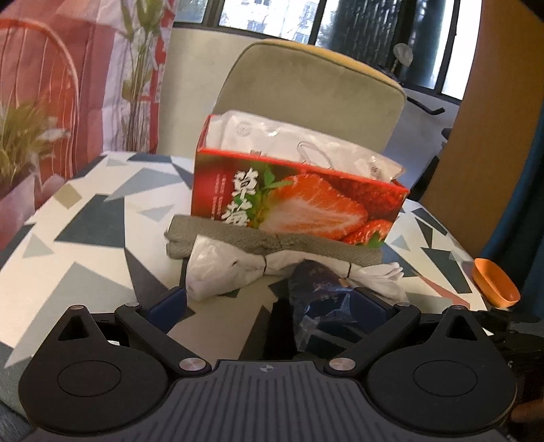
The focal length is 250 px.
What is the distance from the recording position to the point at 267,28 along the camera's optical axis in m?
1.41

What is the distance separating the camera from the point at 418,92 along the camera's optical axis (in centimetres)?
137.6

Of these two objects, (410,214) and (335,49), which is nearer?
(410,214)

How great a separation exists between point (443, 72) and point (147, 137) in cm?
193.4

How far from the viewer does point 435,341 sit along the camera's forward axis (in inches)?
2.39

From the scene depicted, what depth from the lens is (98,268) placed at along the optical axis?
25.3cm

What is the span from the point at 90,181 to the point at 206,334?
392 millimetres

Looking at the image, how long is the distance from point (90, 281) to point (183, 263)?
0.12m

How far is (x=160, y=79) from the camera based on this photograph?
743 millimetres

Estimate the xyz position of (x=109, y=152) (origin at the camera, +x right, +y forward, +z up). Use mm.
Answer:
(-403, 537, 196)

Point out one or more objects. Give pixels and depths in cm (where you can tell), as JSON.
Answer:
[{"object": "patterned tablecloth", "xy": [85, 238], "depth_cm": 28.4}, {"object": "orange scoop", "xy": [495, 282]}, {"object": "blue packet", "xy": [320, 292]}]

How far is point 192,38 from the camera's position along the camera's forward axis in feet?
4.12

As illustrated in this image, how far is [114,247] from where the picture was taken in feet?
0.94

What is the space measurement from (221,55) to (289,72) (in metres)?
1.29

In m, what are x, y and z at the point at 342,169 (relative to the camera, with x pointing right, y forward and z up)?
(0.104, 0.337, 0.084)

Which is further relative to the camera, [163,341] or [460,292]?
[460,292]

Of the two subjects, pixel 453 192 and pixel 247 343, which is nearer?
pixel 247 343

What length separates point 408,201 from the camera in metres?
0.73
